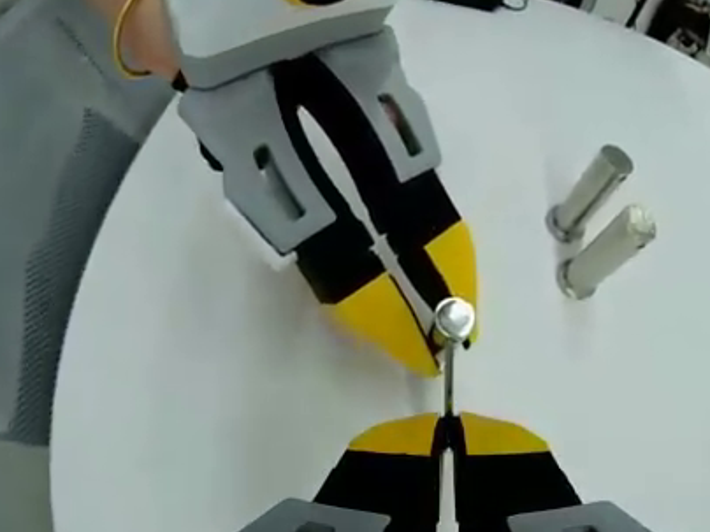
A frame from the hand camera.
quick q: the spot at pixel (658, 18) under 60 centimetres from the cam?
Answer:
no
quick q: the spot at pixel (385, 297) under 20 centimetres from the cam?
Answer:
yes
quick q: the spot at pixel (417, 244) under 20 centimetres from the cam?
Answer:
yes
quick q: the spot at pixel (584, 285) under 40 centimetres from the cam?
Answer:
yes
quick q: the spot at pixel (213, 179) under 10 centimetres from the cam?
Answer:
no
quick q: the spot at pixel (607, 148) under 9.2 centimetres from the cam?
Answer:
no
